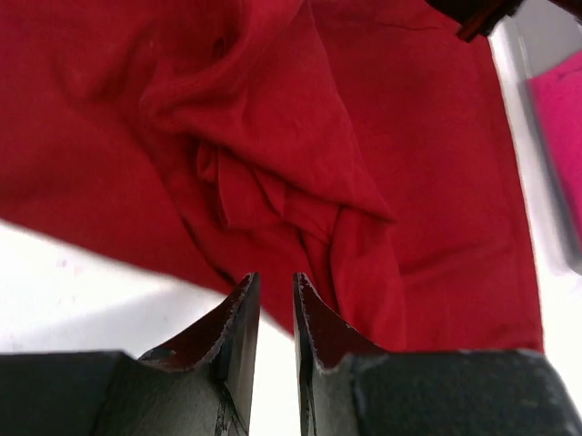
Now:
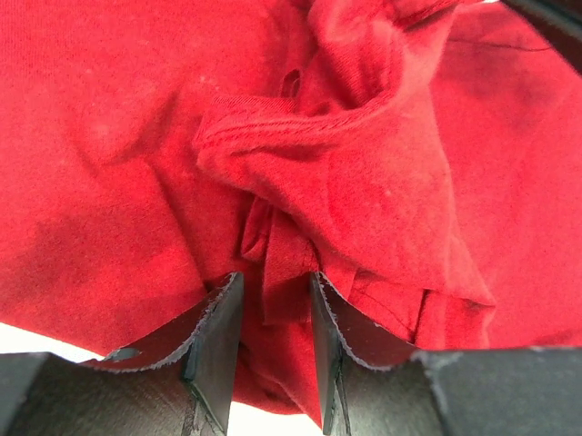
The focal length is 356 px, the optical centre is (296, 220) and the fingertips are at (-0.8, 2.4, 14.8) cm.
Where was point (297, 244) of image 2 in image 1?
[239, 170]
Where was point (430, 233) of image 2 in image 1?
[336, 158]
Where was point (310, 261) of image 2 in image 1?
[249, 184]
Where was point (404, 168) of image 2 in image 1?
[311, 109]
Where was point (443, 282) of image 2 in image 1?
[353, 199]
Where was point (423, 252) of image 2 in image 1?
[334, 174]
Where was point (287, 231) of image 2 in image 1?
[229, 159]
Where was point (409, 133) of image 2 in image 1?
[310, 82]
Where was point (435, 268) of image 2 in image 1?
[344, 187]
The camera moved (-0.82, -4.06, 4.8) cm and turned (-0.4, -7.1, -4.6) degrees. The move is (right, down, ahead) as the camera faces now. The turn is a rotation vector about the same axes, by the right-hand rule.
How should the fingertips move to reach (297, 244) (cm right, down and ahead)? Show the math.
In image 1: (239, 170)
Lens distortion: small
Without the rotation = (239, 170) rotated by (0.4, 7.1, 4.6) degrees = (288, 165)
Parallax in y = 165 − 244 = -79 px
Pixels from centre = 165 − 220 = -55 px
Depth = (focal length × move down − pixels from centre × move ahead) ÷ parallax = (356 × (-4.06) − (-55) × 4.8) ÷ (-79) = (-1445.36 − (-264)) ÷ (-79) = -1181.36 ÷ (-79) = 15.0 cm
Right of the camera = (x − centre x) × depth ÷ focal length = (297 − 296) × 15.0 ÷ 356 = 0.0 cm
Down from the camera = (y − centre y) × depth ÷ focal length = (244 − 220) × 15.0 ÷ 356 = 1.0 cm
From the fingertips = (right, down, depth) − fingertips = (0.0, 1.0, 15.0) − (-0.8, 2.4, 14.8) = (0.8, -1.4, 0.2) cm
Between the fingers? maybe
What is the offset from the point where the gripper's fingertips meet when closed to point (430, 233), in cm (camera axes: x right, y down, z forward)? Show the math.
In image 1: (336, 158)
Lens distortion: small
Without the rotation = (336, 158) rotated by (0.4, 7.1, 4.6) degrees = (387, 159)
Parallax in y = 159 − 233 = -74 px
Pixels from centre = 159 − 220 = -61 px
Depth = (focal length × move down − pixels from centre × move ahead) ÷ parallax = (356 × (-4.06) − (-61) × 4.8) ÷ (-74) = (-1445.36 − (-292.8)) ÷ (-74) = -1152.56 ÷ (-74) = 15.6 cm
Right of the camera = (x − centre x) × depth ÷ focal length = (430 − 296) × 15.6 ÷ 356 = 5.9 cm
Down from the camera = (y − centre y) × depth ÷ focal length = (233 − 220) × 15.6 ÷ 356 = 0.6 cm
From the fingertips = (right, down, depth) − fingertips = (5.9, 0.6, 15.6) − (-0.8, 2.4, 14.8) = (6.7, -1.8, 0.8) cm
Between the fingers? no
